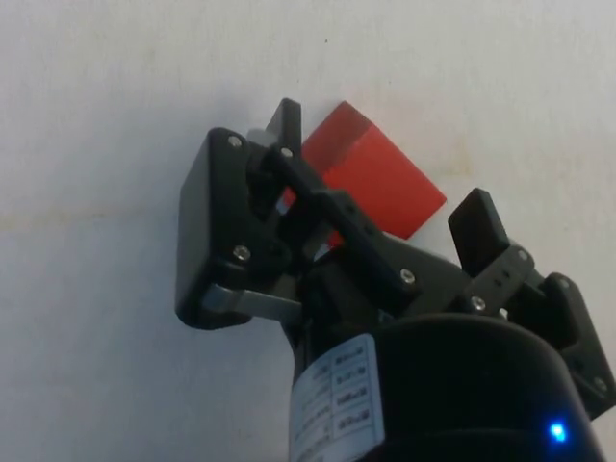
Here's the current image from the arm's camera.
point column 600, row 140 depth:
305 mm
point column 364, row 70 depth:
271 mm
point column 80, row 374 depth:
304 mm
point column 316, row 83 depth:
269 mm
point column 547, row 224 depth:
319 mm
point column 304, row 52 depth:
263 mm
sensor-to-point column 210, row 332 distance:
308 mm
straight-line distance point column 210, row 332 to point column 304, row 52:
149 mm
